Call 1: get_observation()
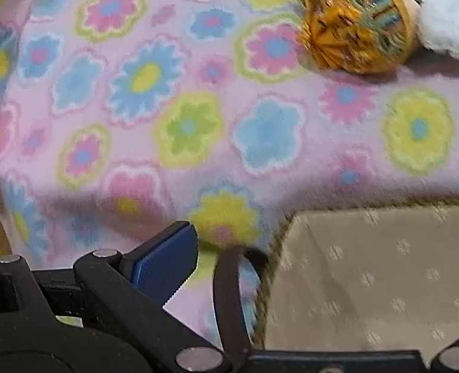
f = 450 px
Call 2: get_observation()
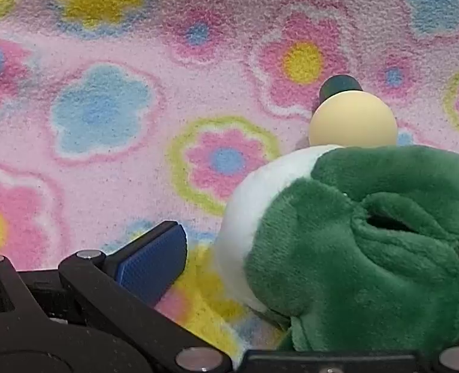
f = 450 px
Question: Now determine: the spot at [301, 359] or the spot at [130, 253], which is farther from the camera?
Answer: spot at [130, 253]

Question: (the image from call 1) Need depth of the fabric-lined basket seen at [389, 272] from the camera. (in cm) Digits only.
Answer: 29.4

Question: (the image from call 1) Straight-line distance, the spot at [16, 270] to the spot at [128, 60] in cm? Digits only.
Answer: 29.6

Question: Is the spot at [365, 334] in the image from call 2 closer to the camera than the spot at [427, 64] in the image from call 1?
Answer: yes

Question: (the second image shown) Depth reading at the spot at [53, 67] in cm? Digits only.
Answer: 19.6

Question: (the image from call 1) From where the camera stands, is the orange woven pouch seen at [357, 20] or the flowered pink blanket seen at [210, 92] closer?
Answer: orange woven pouch

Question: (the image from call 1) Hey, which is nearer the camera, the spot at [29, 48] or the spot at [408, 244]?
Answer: spot at [408, 244]

